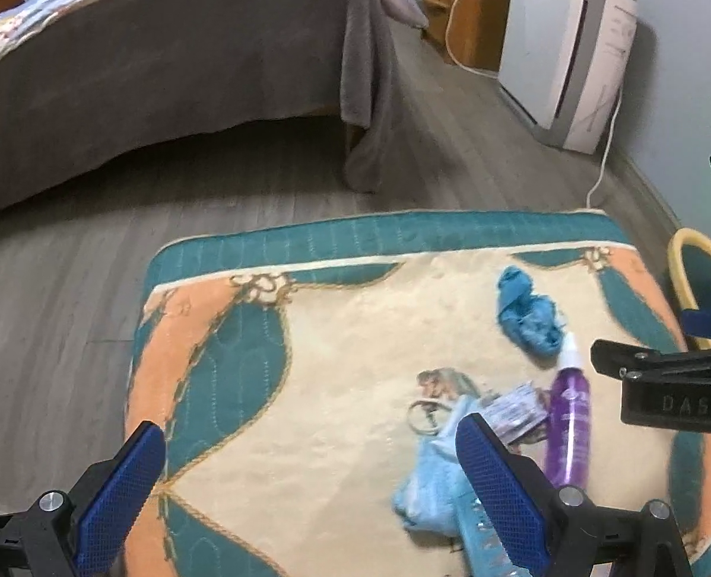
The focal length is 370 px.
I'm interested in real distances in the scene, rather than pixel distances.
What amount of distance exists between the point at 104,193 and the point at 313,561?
0.910 metres

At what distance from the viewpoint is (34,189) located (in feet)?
2.108

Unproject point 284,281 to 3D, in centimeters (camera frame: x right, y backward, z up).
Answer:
(-5.5, -28.1, 0.5)

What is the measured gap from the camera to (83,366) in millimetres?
468

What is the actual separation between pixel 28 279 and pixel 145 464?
2.699ft

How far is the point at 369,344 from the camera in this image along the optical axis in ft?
0.858

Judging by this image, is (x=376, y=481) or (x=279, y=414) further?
(x=279, y=414)

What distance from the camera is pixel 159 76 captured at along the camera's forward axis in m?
0.529

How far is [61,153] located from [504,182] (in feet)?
3.375

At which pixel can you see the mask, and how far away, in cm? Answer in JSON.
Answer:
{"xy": [431, 481], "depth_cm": 17.9}

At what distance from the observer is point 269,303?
0.890 ft

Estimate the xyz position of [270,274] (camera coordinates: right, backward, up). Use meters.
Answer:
(-0.066, -0.283, 0.011)

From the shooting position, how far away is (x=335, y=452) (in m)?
0.214

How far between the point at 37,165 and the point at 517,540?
102.6cm

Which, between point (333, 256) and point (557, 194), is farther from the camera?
point (557, 194)

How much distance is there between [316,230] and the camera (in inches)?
12.26

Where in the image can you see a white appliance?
(568, 48)

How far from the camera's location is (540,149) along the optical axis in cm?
91.6

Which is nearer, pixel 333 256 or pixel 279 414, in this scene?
pixel 279 414

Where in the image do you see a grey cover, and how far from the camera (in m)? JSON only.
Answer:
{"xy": [135, 66], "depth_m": 0.502}
